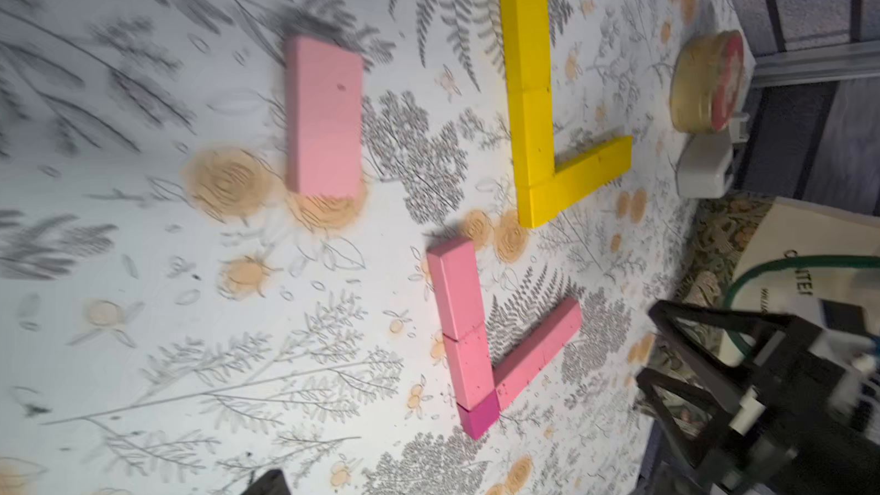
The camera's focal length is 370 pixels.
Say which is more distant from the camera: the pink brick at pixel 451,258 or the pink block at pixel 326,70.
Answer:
pink brick
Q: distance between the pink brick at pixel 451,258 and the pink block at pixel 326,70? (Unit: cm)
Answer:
11.5
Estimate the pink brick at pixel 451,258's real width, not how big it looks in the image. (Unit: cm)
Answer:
3.1
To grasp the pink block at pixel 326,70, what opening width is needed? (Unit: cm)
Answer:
3.1
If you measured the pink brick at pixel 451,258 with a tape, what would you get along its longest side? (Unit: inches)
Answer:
2.5
